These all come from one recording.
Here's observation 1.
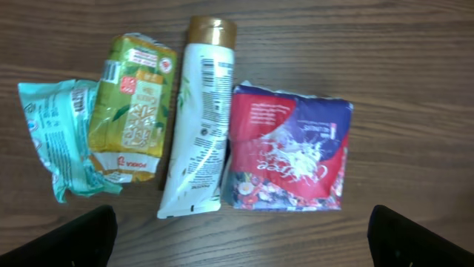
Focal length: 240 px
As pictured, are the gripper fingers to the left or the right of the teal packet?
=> right
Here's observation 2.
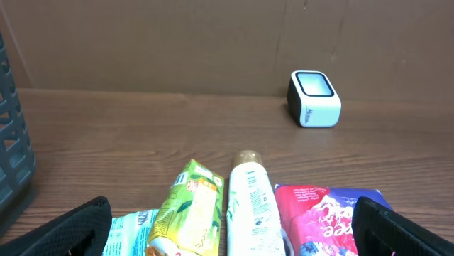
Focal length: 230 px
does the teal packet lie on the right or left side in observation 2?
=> left
